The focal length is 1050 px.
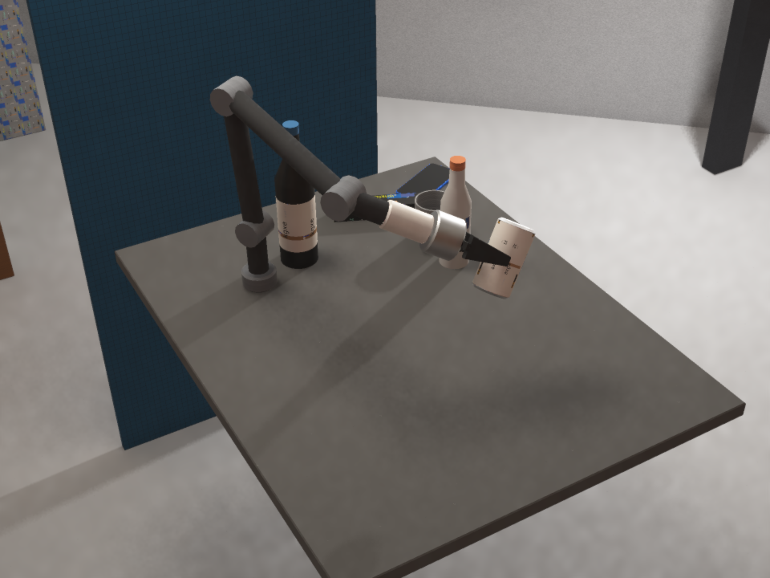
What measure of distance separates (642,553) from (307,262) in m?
1.138

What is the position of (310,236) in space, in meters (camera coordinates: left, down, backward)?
(0.145, -0.103, -2.059)

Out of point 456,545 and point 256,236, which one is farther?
point 256,236

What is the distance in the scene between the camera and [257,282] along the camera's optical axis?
2.008m

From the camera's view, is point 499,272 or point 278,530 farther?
point 278,530

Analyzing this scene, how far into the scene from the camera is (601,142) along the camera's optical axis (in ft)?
13.808

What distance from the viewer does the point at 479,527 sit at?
155.4 cm

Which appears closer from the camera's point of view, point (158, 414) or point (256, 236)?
point (256, 236)

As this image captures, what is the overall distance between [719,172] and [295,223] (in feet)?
8.109

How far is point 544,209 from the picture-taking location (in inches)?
149.91

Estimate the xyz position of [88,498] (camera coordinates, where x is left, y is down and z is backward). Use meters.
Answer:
(0.761, 0.539, -2.697)

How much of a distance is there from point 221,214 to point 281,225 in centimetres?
59.3

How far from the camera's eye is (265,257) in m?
2.004

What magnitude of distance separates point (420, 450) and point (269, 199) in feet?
3.720

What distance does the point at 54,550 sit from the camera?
2563mm

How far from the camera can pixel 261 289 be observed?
202.0 cm

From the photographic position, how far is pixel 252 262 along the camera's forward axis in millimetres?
2002
